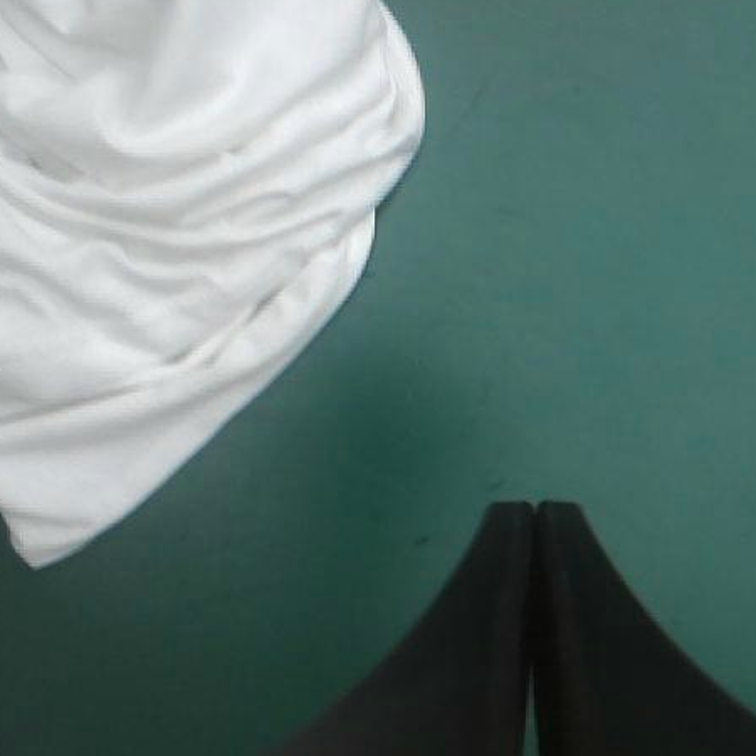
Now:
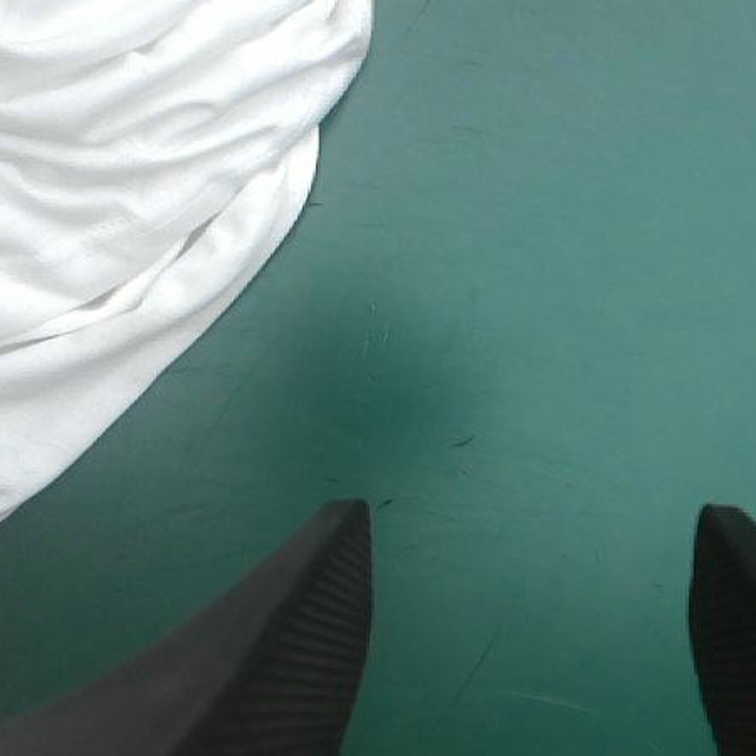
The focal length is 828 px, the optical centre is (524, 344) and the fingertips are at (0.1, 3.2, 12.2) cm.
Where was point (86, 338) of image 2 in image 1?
[166, 389]
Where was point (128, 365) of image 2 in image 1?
[200, 413]
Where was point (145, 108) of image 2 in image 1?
[232, 197]
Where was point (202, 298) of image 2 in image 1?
[268, 356]
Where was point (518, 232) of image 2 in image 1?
[547, 300]
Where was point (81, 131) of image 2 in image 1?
[178, 216]
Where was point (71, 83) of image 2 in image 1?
[173, 177]
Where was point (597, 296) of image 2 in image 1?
[616, 356]
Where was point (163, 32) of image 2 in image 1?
[251, 136]
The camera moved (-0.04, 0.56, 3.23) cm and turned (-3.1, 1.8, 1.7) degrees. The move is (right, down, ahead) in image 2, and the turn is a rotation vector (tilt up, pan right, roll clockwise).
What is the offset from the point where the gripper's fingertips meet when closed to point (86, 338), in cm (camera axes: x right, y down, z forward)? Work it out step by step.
Same point in image 1: (166, 389)
Lens distortion: small
Corrected for the turn = (166, 389) rotated by (3.1, -1.8, -1.7) degrees = (136, 356)
Disparity in x = 136 - 86 = 50 px
Pixels from centre = 136 - 524 = -388 px
Depth = (focal length * move right - pixels from centre * move ahead) / disparity = (828 * (-0.04) - (-388) * 3.23) / 50 = (-33.12 - (-1253.24)) / 50 = 1220.12 / 50 = 24.4 cm
Right of the camera ~ -12.7 cm
Down from the camera ~ -0.2 cm
Offset = (right, down, depth) - fingertips = (-12.7, -0.2, 24.4) - (0.1, 3.2, 12.2) = (-12.8, -3.4, 12.2) cm
Is that point where the fingertips would close? no
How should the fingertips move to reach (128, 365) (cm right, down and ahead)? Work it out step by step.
Same point in image 1: (200, 413)
Lens distortion: small
Corrected for the turn = (200, 413) rotated by (3.1, -1.8, -1.7) degrees = (172, 379)
Disparity in x = 172 - 128 = 44 px
Pixels from centre = 172 - 524 = -352 px
Depth = (focal length * move right - pixels from centre * move ahead) / disparity = (828 * (-0.04) - (-352) * 3.23) / 44 = (-33.12 - (-1136.96)) / 44 = 1103.84 / 44 = 25.1 cm
Right of the camera ~ -11.9 cm
Down from the camera ~ 0.6 cm
Offset = (right, down, depth) - fingertips = (-11.9, 0.6, 25.1) - (0.1, 3.2, 12.2) = (-12.0, -2.6, 12.9) cm
Is that point where the fingertips would close? no
